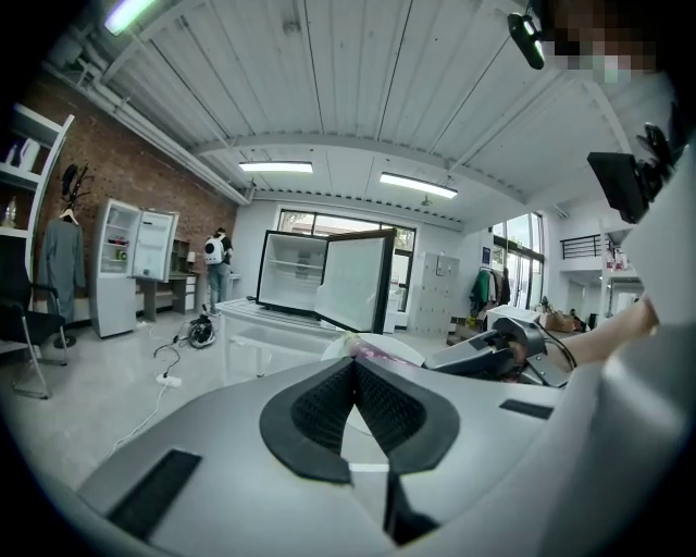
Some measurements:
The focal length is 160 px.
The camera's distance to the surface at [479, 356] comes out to 5.3 in.
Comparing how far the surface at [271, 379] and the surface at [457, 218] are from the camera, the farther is the surface at [457, 218].
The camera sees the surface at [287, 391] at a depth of 2.6 in.
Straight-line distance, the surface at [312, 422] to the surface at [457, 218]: 189.3 in.
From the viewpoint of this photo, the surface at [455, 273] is 134.3 in away.
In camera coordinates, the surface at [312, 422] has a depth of 2.6 in.
